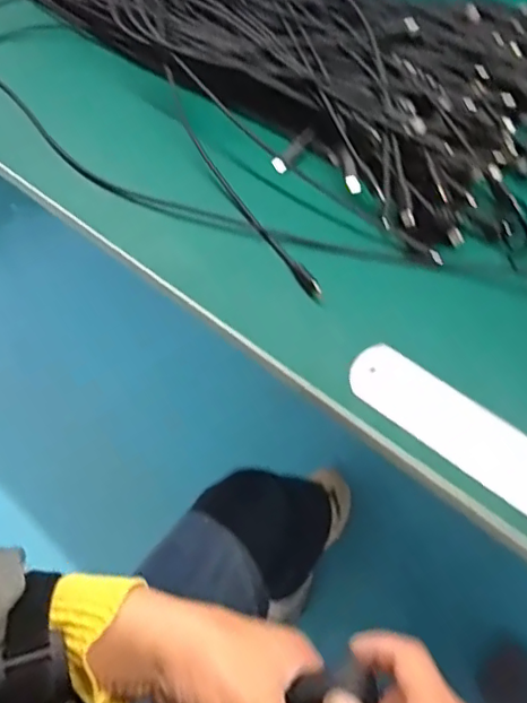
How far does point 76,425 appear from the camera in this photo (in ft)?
6.07

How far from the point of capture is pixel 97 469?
184.8 centimetres

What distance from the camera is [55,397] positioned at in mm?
1837

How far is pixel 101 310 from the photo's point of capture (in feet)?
5.90

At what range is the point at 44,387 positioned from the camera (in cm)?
182.5

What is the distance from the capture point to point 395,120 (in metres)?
0.45

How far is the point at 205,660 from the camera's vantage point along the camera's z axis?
322mm

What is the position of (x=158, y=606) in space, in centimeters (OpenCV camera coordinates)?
(-5.2, 12.6, 33.7)

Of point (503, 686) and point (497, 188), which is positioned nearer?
point (497, 188)

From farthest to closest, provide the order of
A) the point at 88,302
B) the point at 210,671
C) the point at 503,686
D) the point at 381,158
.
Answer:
the point at 88,302 → the point at 503,686 → the point at 381,158 → the point at 210,671

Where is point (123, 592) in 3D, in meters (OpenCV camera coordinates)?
(-0.070, 0.120, 0.339)

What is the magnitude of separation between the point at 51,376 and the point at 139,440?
0.30 m

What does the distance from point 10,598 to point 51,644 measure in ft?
0.10

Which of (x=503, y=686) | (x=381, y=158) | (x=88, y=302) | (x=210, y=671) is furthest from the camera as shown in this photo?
(x=88, y=302)

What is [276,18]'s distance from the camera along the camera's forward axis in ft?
1.69

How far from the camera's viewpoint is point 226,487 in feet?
2.24

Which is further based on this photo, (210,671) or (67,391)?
(67,391)

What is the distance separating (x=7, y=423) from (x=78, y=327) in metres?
0.34

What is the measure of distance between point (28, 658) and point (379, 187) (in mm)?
354

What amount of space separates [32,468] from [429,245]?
1634 mm

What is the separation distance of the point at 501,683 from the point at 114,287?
1.28 meters

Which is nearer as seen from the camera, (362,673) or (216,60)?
(362,673)

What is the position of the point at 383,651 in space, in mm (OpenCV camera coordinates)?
(60, 148, 333)
